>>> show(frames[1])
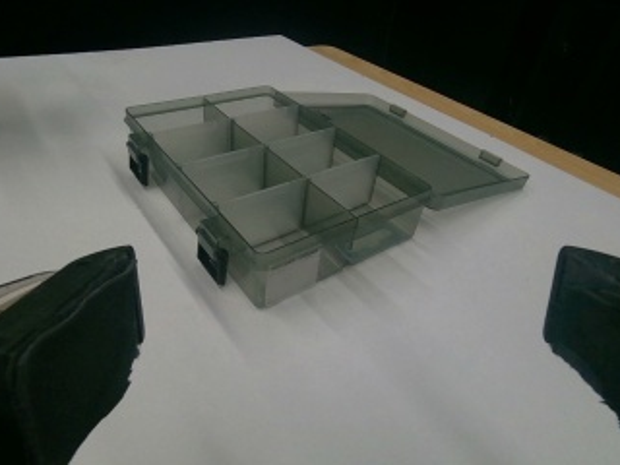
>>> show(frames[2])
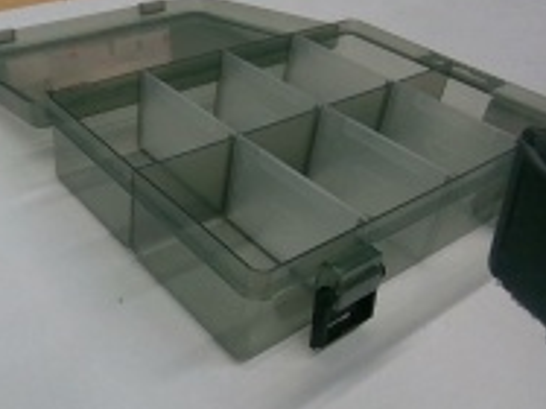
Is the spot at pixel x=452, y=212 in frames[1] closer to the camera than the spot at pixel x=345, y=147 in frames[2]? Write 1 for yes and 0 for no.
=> 0
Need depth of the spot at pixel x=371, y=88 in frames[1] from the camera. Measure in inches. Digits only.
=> 20.6
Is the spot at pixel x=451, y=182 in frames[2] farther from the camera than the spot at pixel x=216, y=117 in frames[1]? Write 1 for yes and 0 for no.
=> 0
